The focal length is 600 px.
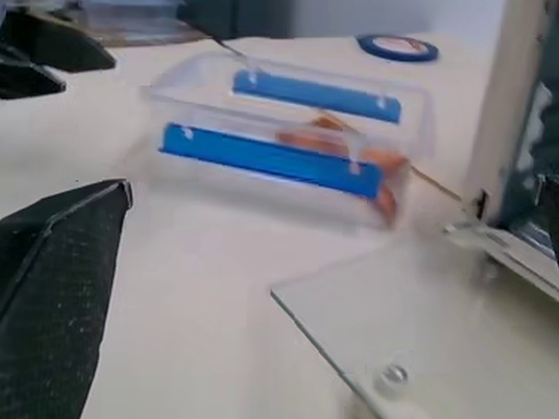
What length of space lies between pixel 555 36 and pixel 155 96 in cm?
24.6

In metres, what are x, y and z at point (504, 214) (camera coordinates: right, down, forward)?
(0.134, 0.002, 0.348)

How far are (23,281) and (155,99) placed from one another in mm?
334

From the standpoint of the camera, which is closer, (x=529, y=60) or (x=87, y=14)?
(x=529, y=60)

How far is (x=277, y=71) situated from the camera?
505 millimetres

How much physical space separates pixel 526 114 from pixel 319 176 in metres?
0.129

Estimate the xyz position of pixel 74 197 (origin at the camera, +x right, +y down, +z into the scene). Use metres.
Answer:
(-0.029, -0.002, 0.086)

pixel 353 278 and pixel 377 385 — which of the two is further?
pixel 353 278

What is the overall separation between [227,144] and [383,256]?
4.80 inches

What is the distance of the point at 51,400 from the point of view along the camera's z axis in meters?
0.074

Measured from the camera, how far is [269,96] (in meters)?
0.507

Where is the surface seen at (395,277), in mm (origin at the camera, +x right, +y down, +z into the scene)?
(69, 39, 354)

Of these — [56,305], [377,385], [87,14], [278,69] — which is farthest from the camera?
[87,14]

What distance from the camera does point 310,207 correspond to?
0.421 metres

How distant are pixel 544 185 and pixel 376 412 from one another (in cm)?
18.5

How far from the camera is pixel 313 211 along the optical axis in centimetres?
41.7

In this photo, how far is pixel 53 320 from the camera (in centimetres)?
7.4

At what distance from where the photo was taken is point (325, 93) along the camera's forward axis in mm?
499

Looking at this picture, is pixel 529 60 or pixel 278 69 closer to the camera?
pixel 529 60

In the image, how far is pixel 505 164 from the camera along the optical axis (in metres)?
0.338

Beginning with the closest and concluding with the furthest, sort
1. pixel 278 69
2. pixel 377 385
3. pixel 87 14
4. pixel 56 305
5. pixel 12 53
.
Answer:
pixel 56 305 < pixel 377 385 < pixel 12 53 < pixel 278 69 < pixel 87 14

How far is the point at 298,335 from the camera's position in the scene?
1.000 ft

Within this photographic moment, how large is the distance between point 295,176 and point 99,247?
0.291 m
